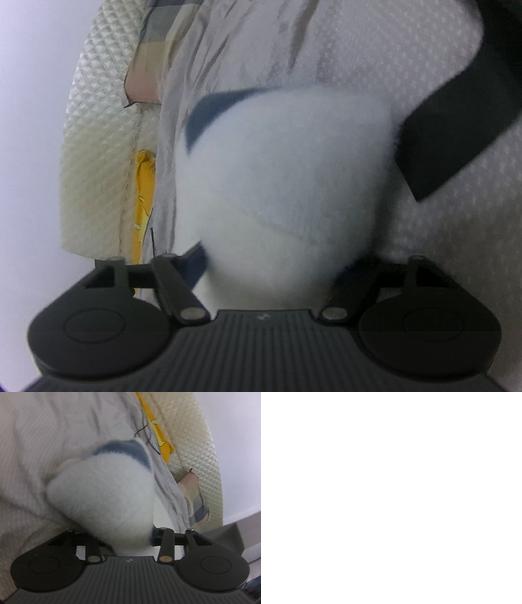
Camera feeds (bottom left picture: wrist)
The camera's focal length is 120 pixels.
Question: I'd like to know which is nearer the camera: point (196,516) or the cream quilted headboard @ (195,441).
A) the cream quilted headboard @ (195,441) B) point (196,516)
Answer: A) the cream quilted headboard @ (195,441)

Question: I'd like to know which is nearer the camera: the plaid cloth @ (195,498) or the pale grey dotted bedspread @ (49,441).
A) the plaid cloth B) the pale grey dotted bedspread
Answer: B) the pale grey dotted bedspread

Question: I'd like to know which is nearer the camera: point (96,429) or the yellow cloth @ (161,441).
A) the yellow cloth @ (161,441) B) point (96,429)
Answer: B) point (96,429)

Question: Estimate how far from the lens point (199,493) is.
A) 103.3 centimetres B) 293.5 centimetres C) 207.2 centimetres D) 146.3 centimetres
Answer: A) 103.3 centimetres

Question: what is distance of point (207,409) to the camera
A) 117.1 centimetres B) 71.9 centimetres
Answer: B) 71.9 centimetres

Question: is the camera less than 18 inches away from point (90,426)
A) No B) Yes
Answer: B) Yes

